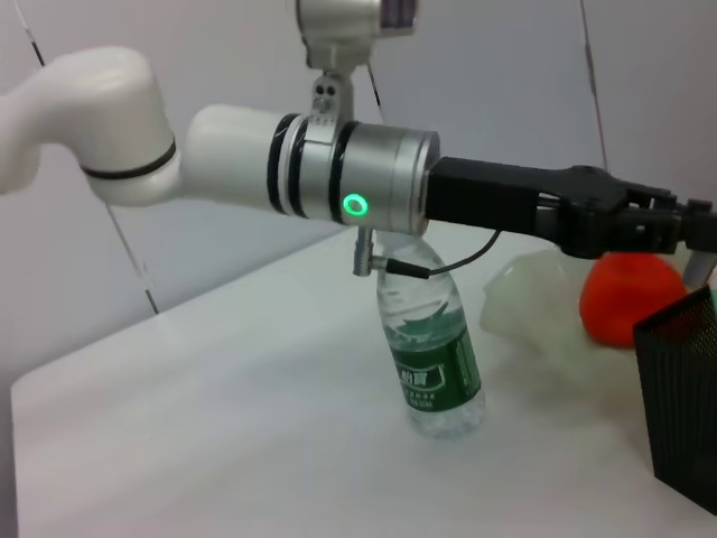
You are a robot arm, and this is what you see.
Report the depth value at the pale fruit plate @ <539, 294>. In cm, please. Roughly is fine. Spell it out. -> sixty-two centimetres
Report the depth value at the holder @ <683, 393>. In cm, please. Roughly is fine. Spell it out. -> thirty-seven centimetres
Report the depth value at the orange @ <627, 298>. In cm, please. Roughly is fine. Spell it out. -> fifty-four centimetres
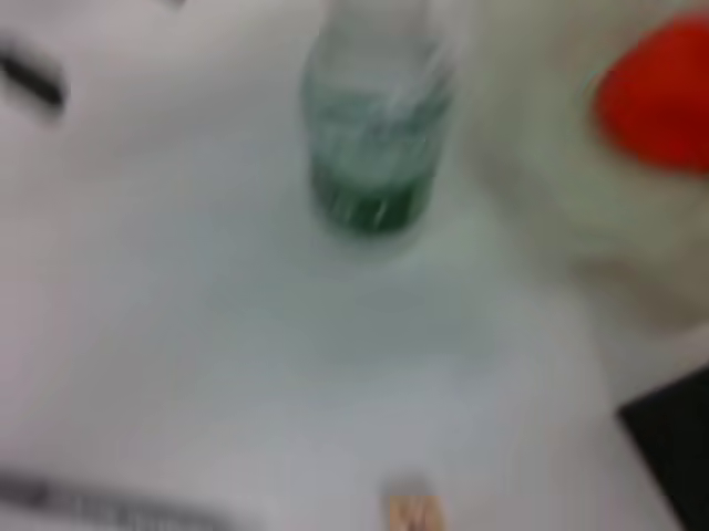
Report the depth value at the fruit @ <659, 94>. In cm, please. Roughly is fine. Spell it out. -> thirty-four centimetres
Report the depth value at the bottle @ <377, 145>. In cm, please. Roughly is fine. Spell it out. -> twenty-five centimetres
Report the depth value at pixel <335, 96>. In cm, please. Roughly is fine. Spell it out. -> twenty-four centimetres
